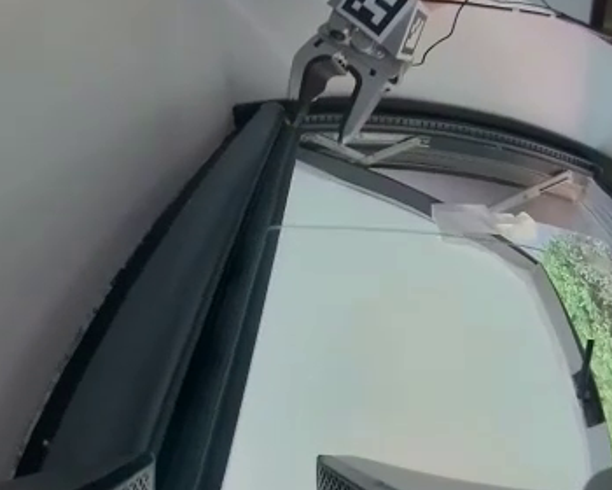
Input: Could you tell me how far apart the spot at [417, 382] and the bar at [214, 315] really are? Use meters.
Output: 0.277 m.
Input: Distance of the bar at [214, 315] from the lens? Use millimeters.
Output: 157 mm.
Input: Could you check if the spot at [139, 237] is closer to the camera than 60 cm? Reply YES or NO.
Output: YES.
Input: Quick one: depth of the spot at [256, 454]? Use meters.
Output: 0.181 m.
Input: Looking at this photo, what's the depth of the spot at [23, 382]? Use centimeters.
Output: 9.8 cm.
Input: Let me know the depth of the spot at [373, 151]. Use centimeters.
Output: 60.3 cm.
